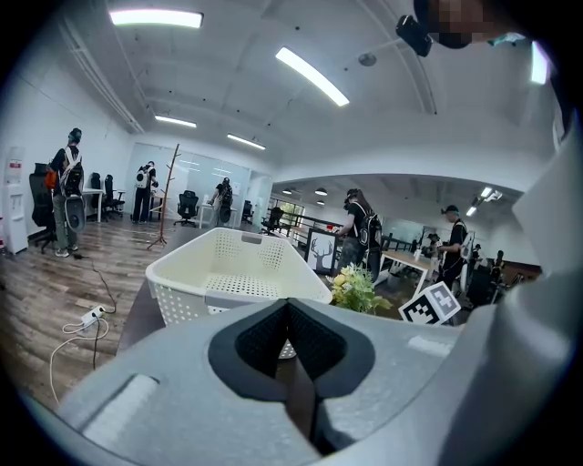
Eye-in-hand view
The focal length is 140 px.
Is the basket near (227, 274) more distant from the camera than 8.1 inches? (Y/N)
Y

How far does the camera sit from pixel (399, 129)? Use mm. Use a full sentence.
Pixel (399, 129) appears at a camera distance of 1789 millimeters.

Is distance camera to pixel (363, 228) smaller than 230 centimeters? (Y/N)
Y

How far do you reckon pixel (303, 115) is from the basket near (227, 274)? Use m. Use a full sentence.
A string stretched from pixel (303, 115) to the basket near (227, 274) would measure 4.012 meters.

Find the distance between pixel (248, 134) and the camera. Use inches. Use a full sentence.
Pixel (248, 134) sits 160.3 inches from the camera.

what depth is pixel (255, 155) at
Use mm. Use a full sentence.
In camera coordinates, pixel (255, 155) has a depth of 4662 millimeters.

